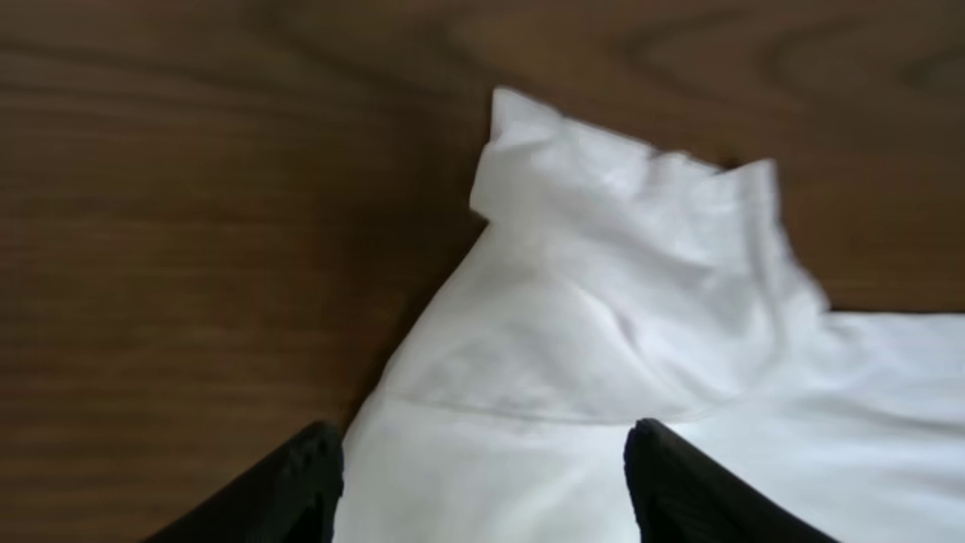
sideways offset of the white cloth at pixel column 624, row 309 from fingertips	right by 7 cm
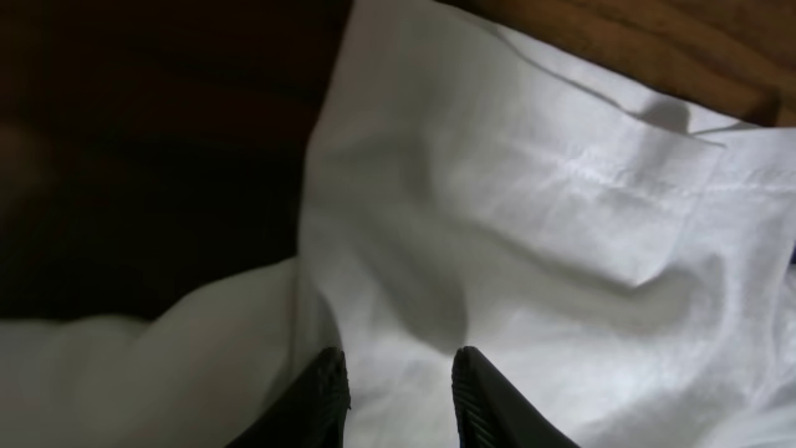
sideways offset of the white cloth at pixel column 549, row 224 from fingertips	right by 4 cm
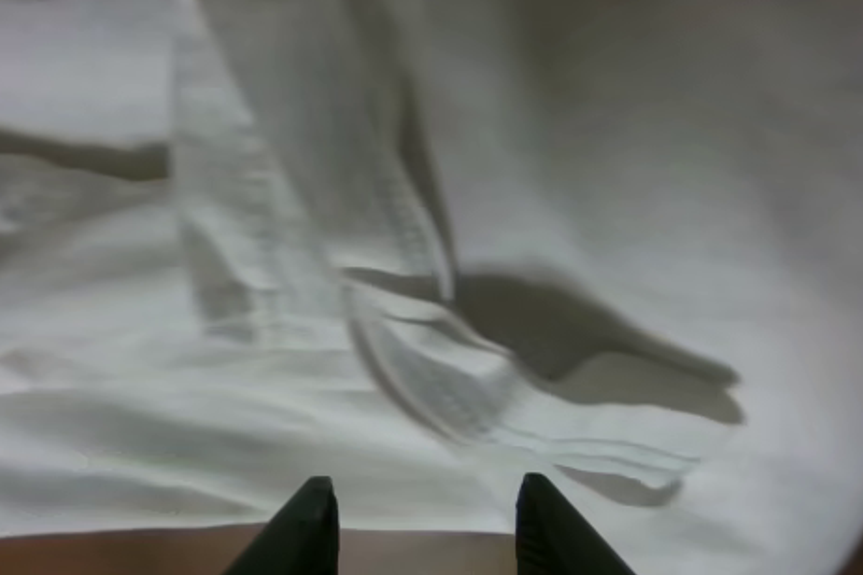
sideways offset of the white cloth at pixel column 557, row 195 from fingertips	right by 3 cm
